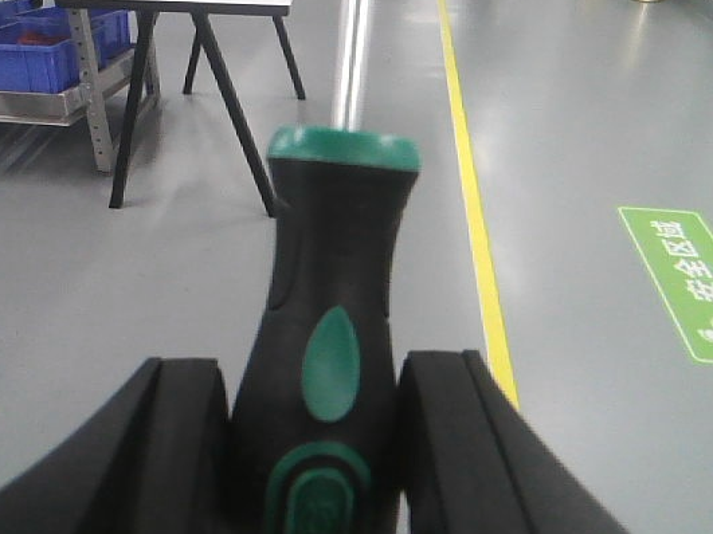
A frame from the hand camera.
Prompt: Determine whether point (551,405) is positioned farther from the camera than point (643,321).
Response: No

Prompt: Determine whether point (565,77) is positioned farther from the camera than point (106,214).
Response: Yes

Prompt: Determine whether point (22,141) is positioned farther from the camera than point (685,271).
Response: Yes

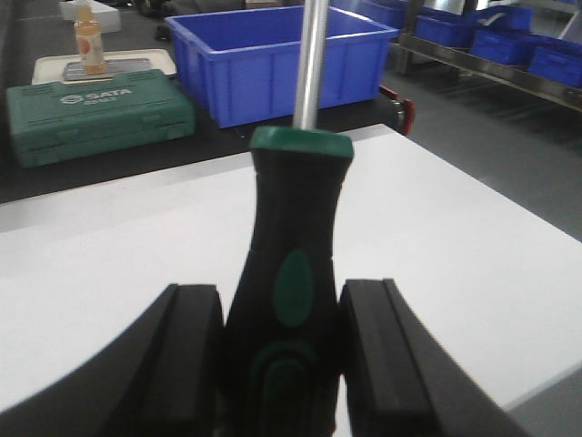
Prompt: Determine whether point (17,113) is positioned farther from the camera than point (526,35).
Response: No

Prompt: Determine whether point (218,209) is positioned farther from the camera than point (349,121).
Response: No

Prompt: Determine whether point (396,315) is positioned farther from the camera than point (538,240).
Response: No

